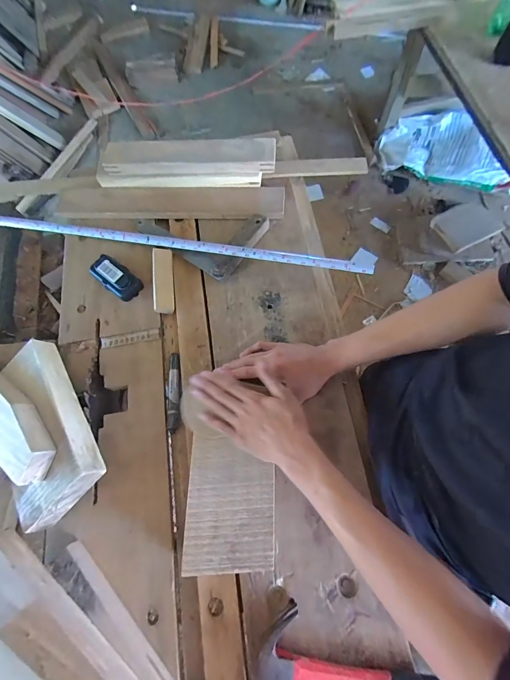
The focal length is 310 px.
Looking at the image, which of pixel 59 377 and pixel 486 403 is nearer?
pixel 486 403

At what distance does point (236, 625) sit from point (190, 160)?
74.3cm

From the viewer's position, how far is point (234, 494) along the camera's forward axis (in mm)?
430

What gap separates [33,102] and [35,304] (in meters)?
1.901

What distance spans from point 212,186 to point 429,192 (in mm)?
1497

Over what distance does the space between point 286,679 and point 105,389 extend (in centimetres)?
46.7

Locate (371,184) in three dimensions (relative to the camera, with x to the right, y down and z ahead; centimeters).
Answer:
(63.2, -84.1, 170.0)

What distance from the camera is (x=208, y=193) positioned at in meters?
0.643

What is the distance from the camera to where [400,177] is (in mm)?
1681

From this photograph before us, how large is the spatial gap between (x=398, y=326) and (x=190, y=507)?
1.246 feet

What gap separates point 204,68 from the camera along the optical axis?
2.060 m

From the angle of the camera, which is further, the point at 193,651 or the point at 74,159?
the point at 74,159

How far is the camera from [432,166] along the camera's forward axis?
1.652m

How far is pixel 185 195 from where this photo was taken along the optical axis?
2.108ft

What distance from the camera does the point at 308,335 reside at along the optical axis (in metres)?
0.543

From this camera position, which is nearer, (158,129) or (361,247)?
(361,247)

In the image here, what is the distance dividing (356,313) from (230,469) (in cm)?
118.2

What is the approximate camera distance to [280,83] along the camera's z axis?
187.3cm

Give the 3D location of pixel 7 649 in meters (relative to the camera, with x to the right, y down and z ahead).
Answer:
(-0.267, 0.334, 0.339)

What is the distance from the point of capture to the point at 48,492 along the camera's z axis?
43.4cm

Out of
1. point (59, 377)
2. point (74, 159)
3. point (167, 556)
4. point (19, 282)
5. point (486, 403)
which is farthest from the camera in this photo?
point (74, 159)

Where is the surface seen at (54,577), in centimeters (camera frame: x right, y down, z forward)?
(-26.5, 31.4, 41.5)

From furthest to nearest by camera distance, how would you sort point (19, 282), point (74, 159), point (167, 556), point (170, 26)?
point (170, 26), point (74, 159), point (19, 282), point (167, 556)
